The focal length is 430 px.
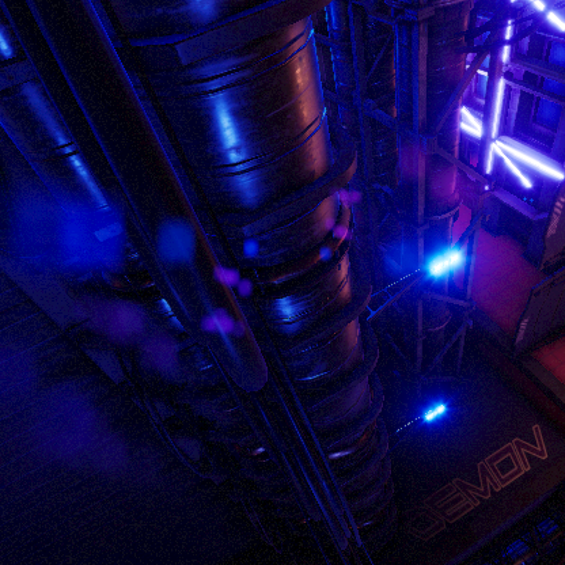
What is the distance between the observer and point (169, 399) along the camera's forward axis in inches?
264

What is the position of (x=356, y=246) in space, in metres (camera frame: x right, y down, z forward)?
(2.74, -1.37, 15.87)

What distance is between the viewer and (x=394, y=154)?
12.5 meters

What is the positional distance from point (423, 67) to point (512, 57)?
8.48 metres

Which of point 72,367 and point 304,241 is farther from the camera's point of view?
point 72,367

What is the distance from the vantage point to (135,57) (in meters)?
2.41

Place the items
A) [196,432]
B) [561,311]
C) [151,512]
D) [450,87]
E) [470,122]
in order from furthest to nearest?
1. [470,122]
2. [561,311]
3. [151,512]
4. [450,87]
5. [196,432]

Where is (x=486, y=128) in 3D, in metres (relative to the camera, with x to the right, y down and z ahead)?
(4.66, -3.53, 9.53)

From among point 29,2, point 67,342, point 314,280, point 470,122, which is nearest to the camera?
point 29,2

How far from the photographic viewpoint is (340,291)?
17.4 feet

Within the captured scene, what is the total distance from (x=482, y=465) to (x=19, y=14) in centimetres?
1768

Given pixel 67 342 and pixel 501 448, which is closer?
pixel 67 342

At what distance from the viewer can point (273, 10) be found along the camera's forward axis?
268 centimetres

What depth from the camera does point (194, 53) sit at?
2647 mm

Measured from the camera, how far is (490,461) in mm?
15659

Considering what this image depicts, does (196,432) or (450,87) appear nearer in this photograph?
(196,432)

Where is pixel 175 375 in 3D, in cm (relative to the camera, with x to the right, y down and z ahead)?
(-183, 157, 769)

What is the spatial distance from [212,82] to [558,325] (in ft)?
54.6

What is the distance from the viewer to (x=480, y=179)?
10.2m

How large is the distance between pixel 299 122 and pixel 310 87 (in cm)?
30

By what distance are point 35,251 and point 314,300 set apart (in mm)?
2928

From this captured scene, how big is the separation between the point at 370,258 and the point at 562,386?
7673mm

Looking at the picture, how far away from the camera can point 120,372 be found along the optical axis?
22.8 ft
